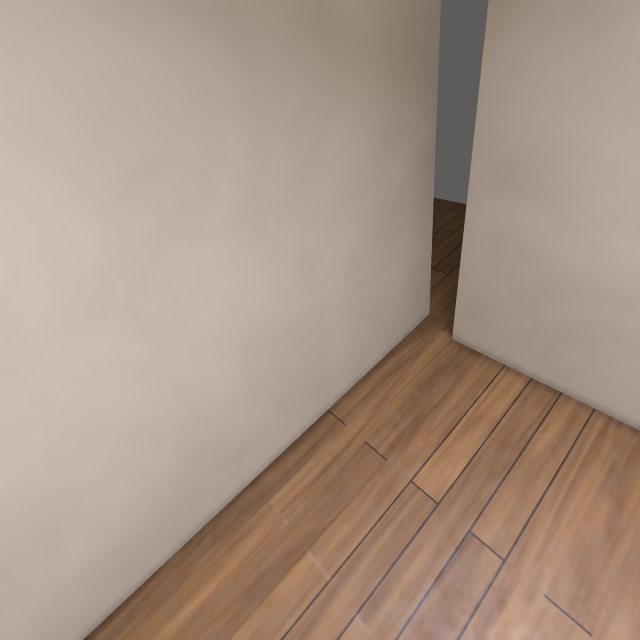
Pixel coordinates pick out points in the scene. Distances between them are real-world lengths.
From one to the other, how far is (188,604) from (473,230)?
1281 millimetres

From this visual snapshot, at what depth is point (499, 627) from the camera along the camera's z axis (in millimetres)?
722

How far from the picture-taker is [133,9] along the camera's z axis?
434 millimetres

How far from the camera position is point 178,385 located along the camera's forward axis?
0.724m

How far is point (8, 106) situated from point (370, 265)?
2.668ft

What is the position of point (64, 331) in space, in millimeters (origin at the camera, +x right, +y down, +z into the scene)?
(-412, 19, 534)

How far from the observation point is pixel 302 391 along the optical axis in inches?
41.11

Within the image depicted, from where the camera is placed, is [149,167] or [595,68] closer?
[149,167]

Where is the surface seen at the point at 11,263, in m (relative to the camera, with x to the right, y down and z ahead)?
(-0.426, -0.078, 0.457)

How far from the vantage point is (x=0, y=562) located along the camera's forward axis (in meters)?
0.621

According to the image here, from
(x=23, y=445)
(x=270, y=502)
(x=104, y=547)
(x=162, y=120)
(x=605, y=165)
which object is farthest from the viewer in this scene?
(x=270, y=502)

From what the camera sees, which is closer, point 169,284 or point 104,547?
point 169,284

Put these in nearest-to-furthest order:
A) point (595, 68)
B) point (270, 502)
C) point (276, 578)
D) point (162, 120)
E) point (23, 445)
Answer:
point (162, 120) < point (23, 445) < point (595, 68) < point (276, 578) < point (270, 502)

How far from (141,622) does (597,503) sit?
1208 mm

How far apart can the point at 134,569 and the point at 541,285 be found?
1.330 meters

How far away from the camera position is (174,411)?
74.5 cm

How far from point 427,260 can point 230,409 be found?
86.2 centimetres

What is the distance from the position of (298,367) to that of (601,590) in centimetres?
86.1

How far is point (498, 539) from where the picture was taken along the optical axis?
32.78 inches

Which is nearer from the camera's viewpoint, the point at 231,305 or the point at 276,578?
the point at 231,305

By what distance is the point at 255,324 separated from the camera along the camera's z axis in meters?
0.799

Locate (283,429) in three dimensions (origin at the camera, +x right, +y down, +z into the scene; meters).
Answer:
(-0.117, 0.350, 1.061)

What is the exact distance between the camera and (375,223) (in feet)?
3.095
